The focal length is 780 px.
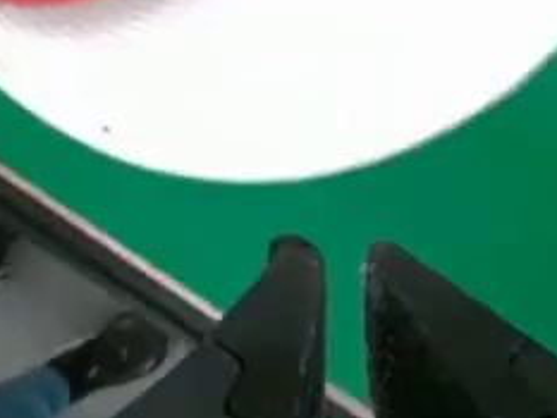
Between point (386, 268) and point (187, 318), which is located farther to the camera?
point (187, 318)

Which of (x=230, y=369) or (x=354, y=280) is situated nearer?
(x=230, y=369)

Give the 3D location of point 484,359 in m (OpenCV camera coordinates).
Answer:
(0.019, 0.013, 0.071)

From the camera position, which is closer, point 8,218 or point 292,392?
point 292,392

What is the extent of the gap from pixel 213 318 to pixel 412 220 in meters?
0.11

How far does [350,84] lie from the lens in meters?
0.33

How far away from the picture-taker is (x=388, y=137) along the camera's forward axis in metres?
0.33

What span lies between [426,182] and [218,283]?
107 millimetres

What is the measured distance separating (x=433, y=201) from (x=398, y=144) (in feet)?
0.10

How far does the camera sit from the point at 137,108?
354 mm

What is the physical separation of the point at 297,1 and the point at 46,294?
1082 mm

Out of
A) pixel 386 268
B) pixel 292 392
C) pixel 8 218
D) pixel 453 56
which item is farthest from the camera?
pixel 8 218

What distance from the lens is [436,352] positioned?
7.5cm

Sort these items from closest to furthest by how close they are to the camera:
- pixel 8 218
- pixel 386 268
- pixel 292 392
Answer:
pixel 292 392 → pixel 386 268 → pixel 8 218

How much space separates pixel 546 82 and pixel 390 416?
24.8cm

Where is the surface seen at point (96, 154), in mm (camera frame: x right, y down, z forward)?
(-87, -27, 366)

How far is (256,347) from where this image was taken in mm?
73

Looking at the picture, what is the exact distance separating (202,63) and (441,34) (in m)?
0.10

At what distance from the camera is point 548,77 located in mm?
308

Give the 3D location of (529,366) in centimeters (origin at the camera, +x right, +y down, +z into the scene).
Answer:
(2.2, 1.4, 7.0)

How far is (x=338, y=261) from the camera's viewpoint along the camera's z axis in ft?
1.14

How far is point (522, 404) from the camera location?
2.51 inches

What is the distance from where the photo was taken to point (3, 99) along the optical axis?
37.0 centimetres
